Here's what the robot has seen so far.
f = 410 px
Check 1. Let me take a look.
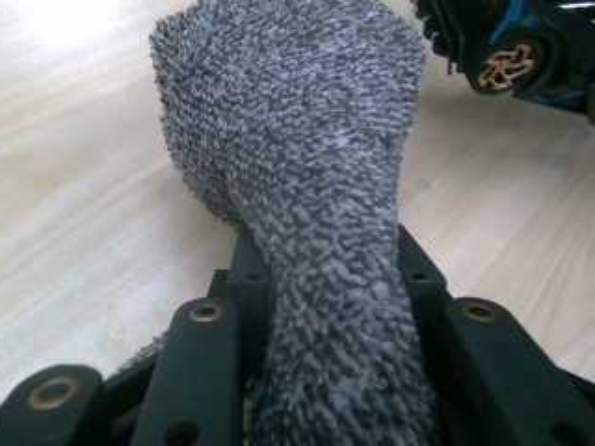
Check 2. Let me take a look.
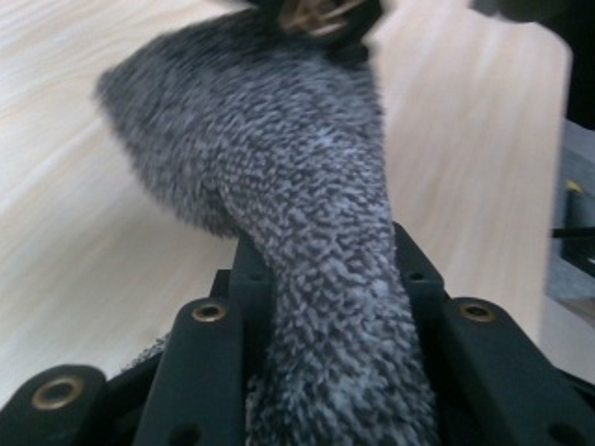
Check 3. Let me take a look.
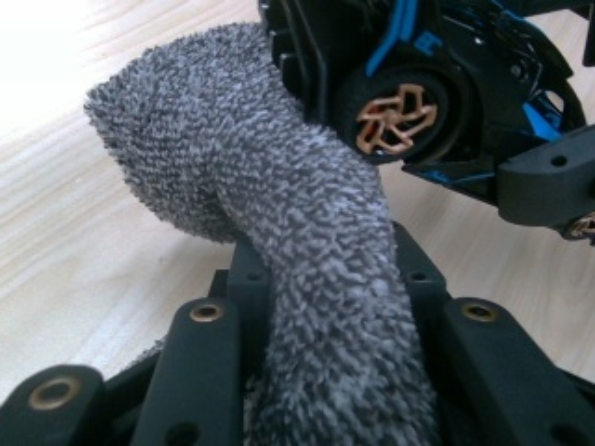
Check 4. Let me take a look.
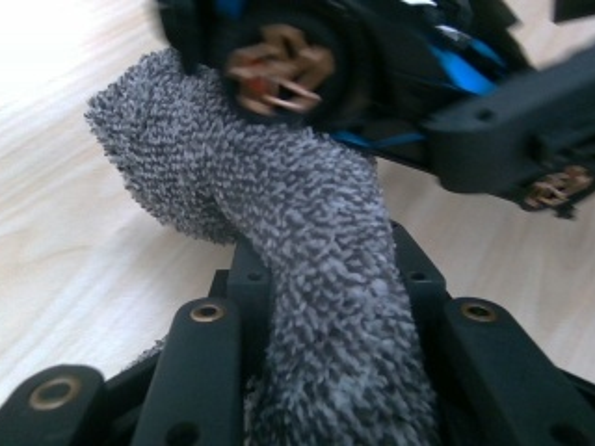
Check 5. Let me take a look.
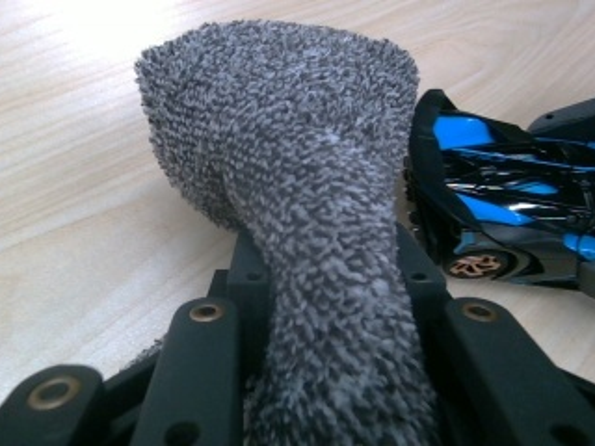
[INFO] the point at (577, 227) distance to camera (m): 0.15
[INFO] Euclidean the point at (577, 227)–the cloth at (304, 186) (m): 0.12
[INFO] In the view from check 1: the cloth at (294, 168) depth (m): 0.08
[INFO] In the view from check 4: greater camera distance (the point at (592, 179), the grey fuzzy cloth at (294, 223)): point at (592, 179)
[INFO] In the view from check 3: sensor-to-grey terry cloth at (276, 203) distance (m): 0.08
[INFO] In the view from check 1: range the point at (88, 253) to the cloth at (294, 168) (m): 0.09
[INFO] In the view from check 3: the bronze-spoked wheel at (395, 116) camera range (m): 0.09
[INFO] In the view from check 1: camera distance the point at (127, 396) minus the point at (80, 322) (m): -0.06
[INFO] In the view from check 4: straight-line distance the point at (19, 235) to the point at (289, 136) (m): 0.12
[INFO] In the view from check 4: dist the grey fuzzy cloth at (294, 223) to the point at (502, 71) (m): 0.06
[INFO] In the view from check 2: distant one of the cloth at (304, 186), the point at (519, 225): point at (519, 225)
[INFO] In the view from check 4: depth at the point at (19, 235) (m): 0.14
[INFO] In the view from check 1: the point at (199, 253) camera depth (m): 0.14
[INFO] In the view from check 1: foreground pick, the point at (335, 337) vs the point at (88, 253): point at (335, 337)
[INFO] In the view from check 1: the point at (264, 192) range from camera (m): 0.08
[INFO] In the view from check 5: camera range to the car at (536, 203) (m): 0.15
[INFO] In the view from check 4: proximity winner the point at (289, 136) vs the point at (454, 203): point at (289, 136)
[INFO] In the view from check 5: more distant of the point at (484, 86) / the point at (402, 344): point at (484, 86)
